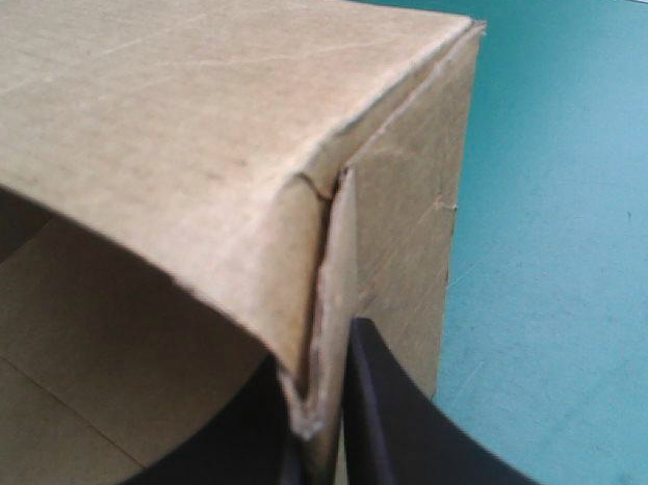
The estimated depth of the spot at pixel (199,445) from the camera is 71 mm.
The estimated depth of the spot at pixel (440,388) from the camera is 246 mm.
The estimated depth of the spot at pixel (538,113) from the camera is 340 mm.
The estimated depth of the spot at pixel (254,403) from the camera is 83 mm.
The estimated depth of the spot at pixel (581,448) from the camera is 224 mm.
